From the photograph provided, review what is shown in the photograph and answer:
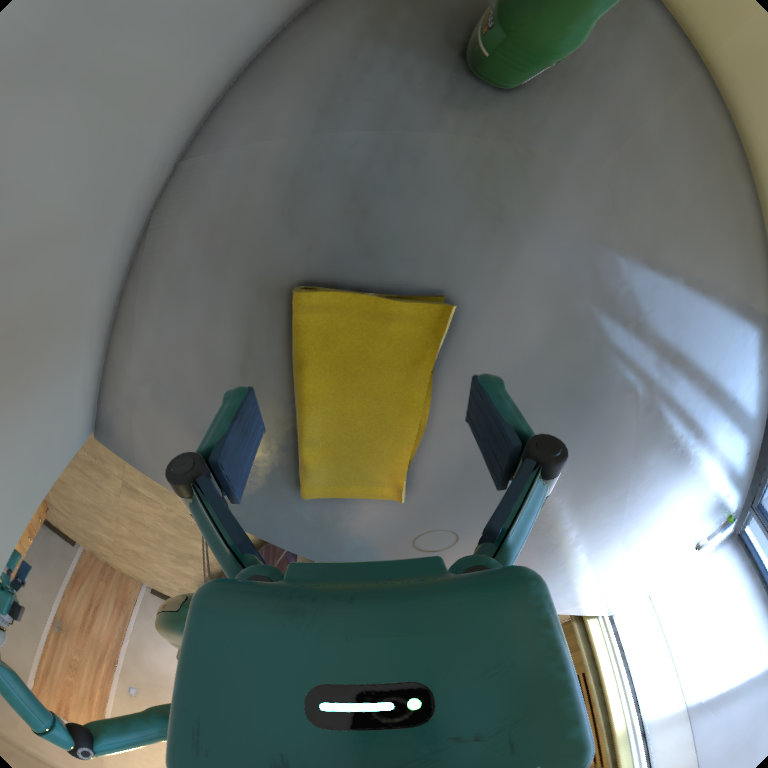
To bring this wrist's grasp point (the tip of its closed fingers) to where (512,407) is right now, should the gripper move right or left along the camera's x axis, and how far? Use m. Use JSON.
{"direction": "right", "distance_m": 0.056}

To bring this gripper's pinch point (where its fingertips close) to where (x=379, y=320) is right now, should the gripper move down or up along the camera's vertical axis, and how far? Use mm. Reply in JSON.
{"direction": "up", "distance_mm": 58}

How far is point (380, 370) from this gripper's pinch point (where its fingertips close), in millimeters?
137

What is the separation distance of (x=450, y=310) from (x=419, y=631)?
0.725ft

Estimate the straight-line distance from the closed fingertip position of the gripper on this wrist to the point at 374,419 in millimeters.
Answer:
167

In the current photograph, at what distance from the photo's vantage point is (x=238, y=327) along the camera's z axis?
25.5cm

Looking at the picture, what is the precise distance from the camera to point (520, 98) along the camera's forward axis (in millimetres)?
156

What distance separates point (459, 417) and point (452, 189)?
0.209 meters

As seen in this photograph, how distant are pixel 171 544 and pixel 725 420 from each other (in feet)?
8.857

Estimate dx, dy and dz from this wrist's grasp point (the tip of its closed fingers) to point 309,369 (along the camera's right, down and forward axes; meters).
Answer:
(-0.054, -0.021, 0.130)

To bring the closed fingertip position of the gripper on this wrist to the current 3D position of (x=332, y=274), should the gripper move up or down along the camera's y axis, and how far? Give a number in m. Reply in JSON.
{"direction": "up", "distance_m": 0.093}

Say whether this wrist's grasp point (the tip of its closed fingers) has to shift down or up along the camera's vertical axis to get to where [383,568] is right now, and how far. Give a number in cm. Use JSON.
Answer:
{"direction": "down", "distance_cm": 2.7}

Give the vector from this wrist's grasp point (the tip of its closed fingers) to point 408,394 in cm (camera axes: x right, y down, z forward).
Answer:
(3.0, 0.0, 14.9)

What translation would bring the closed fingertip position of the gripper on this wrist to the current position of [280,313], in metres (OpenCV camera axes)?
(-0.076, -0.067, 0.115)

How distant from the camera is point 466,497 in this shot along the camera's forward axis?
0.387 m

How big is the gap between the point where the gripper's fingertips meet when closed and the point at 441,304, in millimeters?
134

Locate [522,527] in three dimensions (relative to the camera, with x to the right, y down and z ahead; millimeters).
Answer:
(38, 40, 77)

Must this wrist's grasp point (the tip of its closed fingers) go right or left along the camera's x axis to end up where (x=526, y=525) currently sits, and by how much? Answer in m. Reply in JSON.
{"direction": "right", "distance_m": 0.049}

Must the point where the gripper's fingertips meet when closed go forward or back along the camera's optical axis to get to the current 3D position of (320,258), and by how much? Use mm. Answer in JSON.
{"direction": "forward", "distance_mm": 92}

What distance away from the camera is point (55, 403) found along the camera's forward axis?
0.192m
